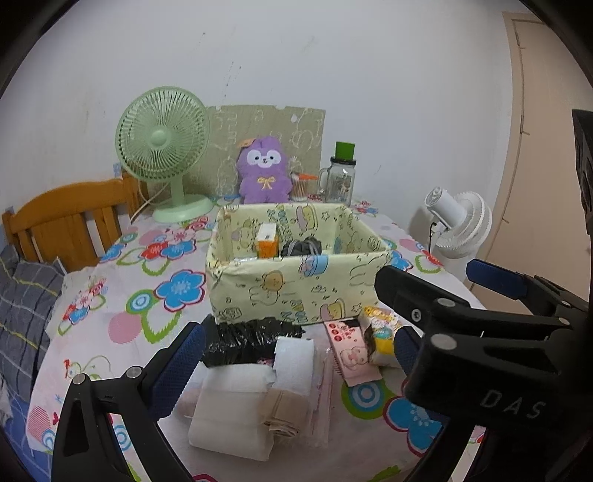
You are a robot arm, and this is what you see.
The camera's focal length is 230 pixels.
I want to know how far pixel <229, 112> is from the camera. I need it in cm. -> about 53.6 cm
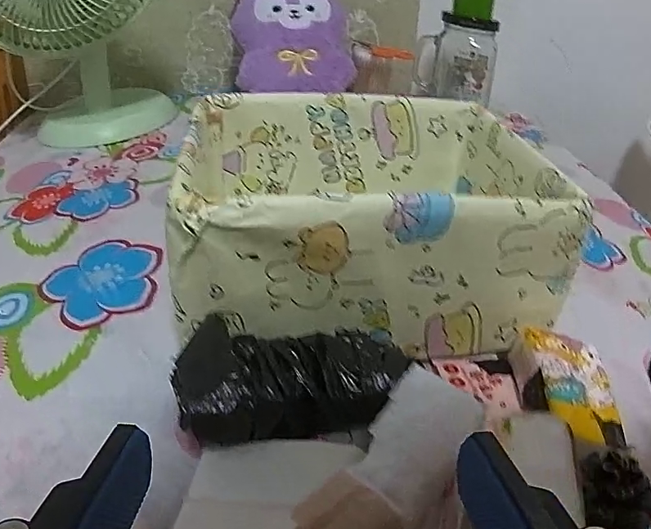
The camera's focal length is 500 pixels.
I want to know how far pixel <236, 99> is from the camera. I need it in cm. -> about 30.7 cm
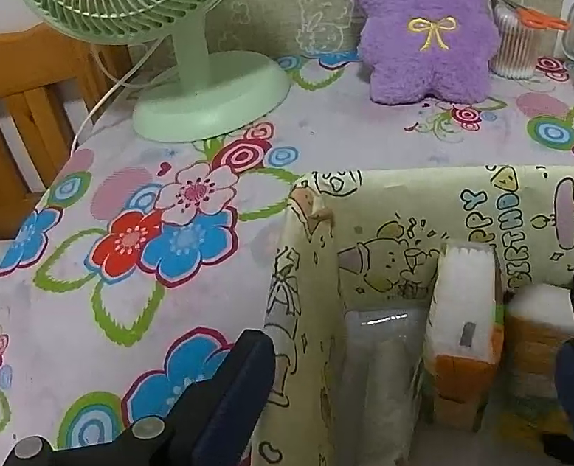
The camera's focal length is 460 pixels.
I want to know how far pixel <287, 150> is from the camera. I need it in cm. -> about 38.2 cm
